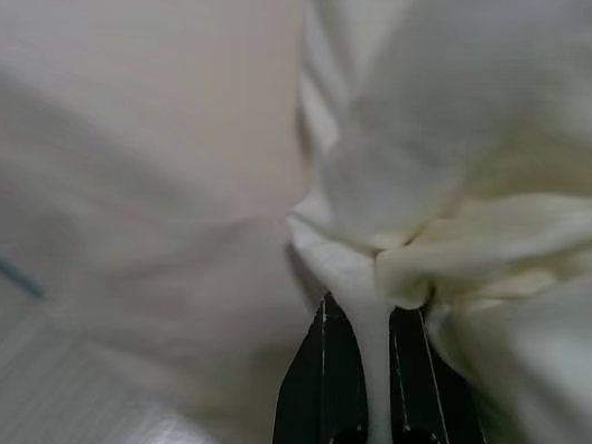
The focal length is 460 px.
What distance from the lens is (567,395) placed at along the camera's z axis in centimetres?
6.3

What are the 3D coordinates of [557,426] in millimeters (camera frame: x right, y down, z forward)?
(38, 30, 64)

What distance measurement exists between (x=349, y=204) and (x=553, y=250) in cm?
3.8

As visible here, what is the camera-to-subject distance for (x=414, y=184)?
0.085 meters

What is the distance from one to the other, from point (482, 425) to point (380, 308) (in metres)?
0.025

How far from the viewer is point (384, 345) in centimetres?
7.7

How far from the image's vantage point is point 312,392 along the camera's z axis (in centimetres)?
7.2

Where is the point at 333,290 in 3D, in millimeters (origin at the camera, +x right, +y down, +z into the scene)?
(7, 13, 85)

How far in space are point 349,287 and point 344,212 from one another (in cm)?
1.6

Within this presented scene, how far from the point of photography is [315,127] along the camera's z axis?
0.405ft

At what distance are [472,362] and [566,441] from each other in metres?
0.017

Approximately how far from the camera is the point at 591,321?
63 millimetres

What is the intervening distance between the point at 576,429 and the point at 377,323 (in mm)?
33

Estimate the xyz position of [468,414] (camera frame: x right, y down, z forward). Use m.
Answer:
(0.025, 0.028, 0.065)

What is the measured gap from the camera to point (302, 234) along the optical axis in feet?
0.316

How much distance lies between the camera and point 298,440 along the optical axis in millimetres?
65

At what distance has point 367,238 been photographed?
9.1cm
